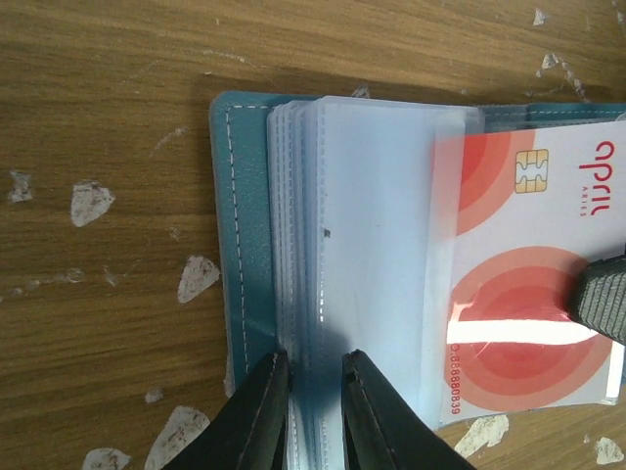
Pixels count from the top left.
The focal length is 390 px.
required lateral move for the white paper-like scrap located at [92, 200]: Left
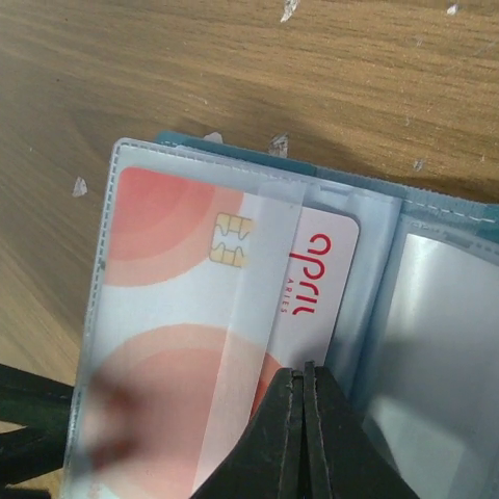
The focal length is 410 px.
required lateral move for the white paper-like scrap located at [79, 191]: Left
